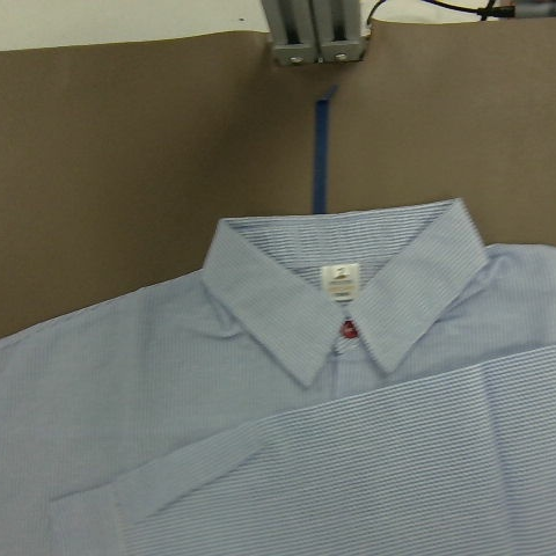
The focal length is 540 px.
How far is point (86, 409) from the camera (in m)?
0.364
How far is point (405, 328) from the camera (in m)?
0.354
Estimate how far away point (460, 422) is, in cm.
34.3
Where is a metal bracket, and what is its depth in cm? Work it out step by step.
Location: (313, 31)
Edge pixels: (271, 33), (361, 27)
Size in the image = √((361 − 271)² + (33 − 27)²) = 90 px
Real size ≈ 6.1 cm
Depth = focal length × real size / size in the image = 540 × 6.1 / 90 = 36.6 cm
